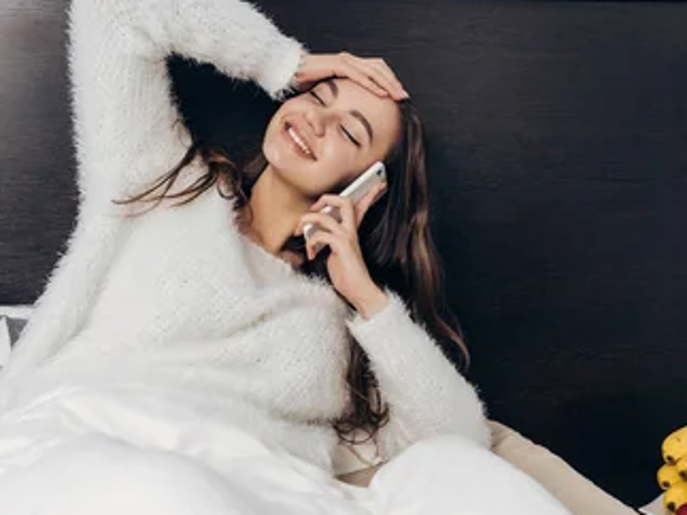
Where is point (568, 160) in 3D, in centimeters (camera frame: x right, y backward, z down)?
(43, -201, -18)

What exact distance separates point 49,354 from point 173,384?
7.9 inches

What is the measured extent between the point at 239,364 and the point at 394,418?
27cm

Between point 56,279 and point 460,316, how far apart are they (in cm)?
75

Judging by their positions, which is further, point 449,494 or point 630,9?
point 630,9

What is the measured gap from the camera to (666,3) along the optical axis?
6.68 feet

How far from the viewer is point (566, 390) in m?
2.03

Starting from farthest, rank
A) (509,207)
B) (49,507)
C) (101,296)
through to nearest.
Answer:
1. (509,207)
2. (101,296)
3. (49,507)

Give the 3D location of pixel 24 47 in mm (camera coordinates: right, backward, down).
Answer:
(-539, -1788, -354)

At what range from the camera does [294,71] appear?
1.75 meters

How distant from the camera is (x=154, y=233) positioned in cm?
165

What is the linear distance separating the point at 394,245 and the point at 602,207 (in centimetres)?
47

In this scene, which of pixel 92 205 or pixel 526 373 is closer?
pixel 92 205

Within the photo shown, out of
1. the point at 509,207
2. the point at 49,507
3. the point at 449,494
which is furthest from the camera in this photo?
the point at 509,207

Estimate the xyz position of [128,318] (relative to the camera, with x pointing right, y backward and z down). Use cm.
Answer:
(-32, -160, 9)

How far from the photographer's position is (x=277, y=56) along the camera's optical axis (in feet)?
5.71

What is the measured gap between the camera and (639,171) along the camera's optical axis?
204 cm

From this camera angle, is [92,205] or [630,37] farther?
[630,37]

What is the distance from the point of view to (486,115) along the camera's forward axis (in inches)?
77.6

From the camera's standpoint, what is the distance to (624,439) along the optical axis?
2.06 metres

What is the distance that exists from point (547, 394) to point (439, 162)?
1.61ft

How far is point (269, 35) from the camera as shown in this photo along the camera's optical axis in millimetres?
1738

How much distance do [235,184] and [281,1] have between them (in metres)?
0.36
